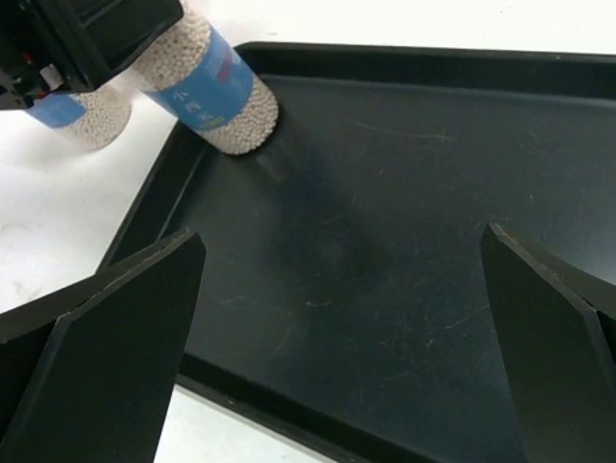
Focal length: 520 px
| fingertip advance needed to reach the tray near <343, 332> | 0.04 meters |
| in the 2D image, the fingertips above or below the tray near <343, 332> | above |
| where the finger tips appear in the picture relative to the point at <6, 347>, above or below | above |
